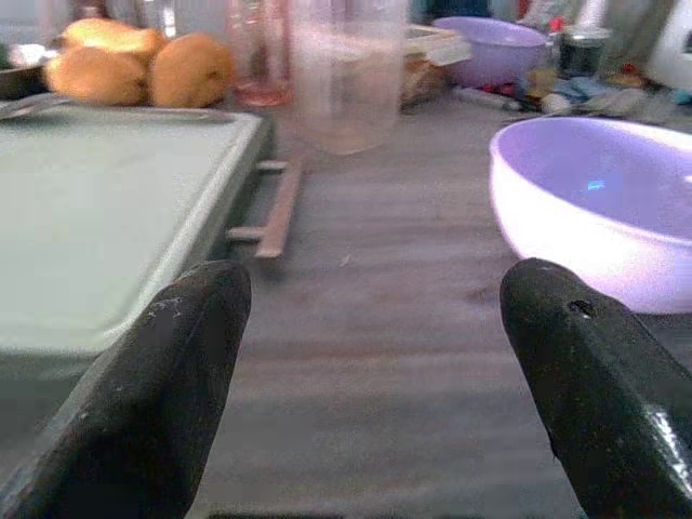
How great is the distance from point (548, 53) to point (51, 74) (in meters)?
0.506

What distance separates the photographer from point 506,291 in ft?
0.321

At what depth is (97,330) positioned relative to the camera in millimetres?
160

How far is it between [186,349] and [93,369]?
0.013 meters

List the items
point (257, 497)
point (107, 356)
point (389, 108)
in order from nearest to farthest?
point (107, 356), point (257, 497), point (389, 108)

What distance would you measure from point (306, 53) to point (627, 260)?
260mm

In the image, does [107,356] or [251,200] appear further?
[251,200]

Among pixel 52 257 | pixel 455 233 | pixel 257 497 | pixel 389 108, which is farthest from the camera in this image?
pixel 389 108

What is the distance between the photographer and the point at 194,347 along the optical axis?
0.220 feet

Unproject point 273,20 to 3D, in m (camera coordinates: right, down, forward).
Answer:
(-0.071, -0.220, 0.406)

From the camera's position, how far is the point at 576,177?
0.257 metres

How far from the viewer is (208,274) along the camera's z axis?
8.5 cm

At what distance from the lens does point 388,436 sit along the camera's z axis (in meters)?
0.154

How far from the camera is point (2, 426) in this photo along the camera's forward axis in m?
0.151

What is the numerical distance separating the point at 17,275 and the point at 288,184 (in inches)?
5.75

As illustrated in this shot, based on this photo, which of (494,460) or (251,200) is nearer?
(494,460)

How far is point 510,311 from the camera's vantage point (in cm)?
9.5

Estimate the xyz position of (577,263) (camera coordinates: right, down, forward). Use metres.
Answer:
(0.094, 0.003, 0.180)

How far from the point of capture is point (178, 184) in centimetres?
26.1

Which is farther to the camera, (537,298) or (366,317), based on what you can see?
(366,317)

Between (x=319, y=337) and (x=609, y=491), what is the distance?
13.7 cm

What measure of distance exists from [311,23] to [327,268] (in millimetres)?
190

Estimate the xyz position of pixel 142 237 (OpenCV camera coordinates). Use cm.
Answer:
(-10.1, -1.0, 21.3)
